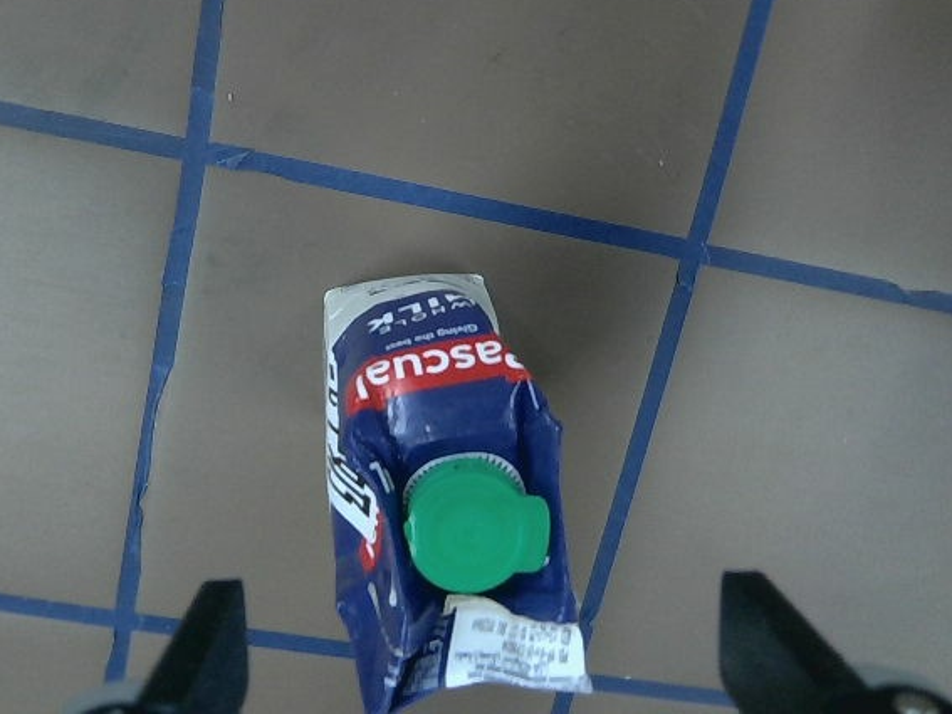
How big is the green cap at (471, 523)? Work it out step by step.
Physical size ≈ 3.5 cm
Edges: (405, 529), (548, 518)
Apparent size = √((548 − 405)² + (529 − 518)²) = 143 px
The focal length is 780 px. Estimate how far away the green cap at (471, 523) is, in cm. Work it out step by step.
Distance = focal length × physical size ÷ apparent size = 780 × 3.5 ÷ 143 = 19.1 cm
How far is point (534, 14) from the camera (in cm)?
34.5
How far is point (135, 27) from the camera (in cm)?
33.4
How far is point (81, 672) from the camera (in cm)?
40.5
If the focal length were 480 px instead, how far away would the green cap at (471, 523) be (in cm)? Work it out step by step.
Distance = focal length × physical size ÷ apparent size = 480 × 3.5 ÷ 143 = 11.7 cm
